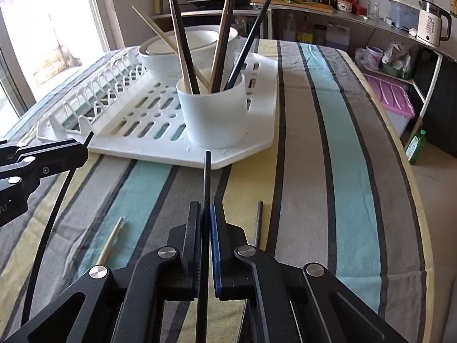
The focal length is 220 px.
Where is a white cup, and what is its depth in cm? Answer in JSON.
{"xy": [215, 118], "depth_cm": 19.4}
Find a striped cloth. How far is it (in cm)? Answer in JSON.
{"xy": [334, 183], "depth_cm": 18.0}
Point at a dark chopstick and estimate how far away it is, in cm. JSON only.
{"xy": [233, 78], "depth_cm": 20.8}
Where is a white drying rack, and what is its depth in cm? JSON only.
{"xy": [133, 115], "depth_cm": 29.3}
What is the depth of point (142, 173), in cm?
22.1
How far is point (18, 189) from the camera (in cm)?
7.7
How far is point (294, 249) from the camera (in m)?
0.146
